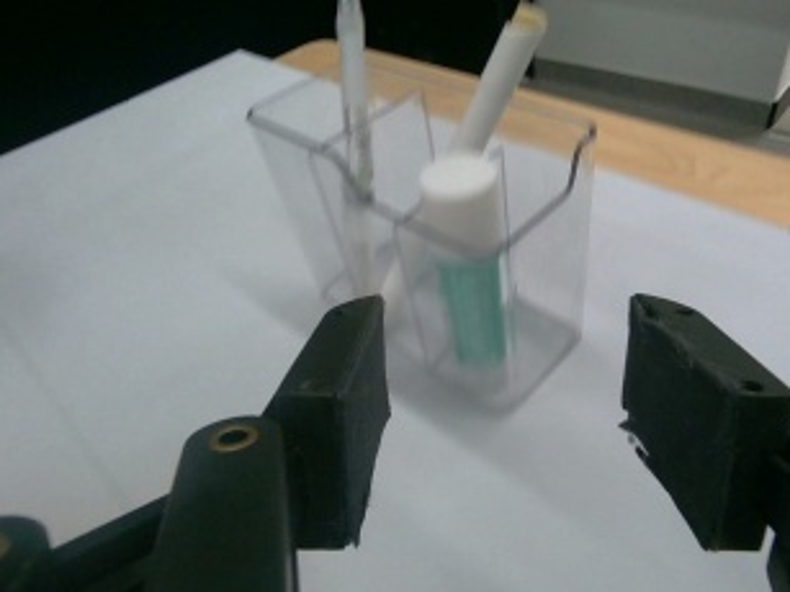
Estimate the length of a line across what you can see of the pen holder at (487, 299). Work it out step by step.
Real size ≈ 13.2 cm
Edge pixels: (285, 205), (586, 265)
Size in the image = sqrt((586 - 285)^2 + (265 - 205)^2) = 307 px
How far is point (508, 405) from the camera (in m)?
0.229
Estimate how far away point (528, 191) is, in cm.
22.1
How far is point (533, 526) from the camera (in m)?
0.194
